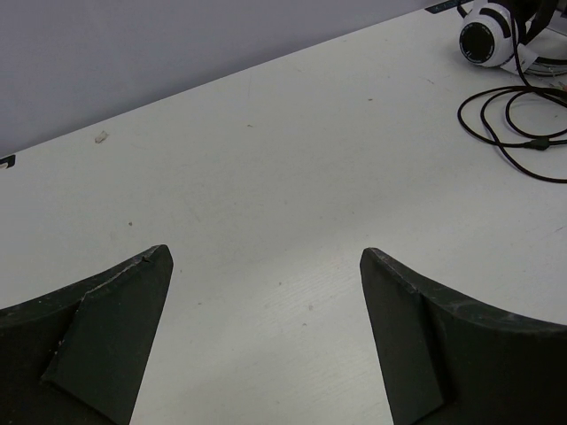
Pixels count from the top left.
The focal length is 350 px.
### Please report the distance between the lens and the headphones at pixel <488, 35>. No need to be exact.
0.54 meters.

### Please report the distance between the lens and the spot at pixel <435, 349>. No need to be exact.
0.08 meters.

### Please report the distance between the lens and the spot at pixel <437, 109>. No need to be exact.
0.54 meters.

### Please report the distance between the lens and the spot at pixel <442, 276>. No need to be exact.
0.38 meters.

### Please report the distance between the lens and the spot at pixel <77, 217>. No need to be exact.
0.50 meters.

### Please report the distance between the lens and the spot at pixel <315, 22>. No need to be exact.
0.68 meters.

